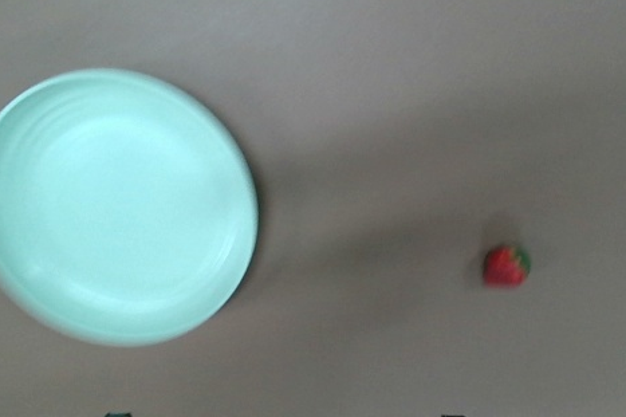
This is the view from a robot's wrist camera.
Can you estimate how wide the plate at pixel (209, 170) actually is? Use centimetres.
It's about 19.8 centimetres across.

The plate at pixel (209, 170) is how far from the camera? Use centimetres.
Approximately 37.3 centimetres.

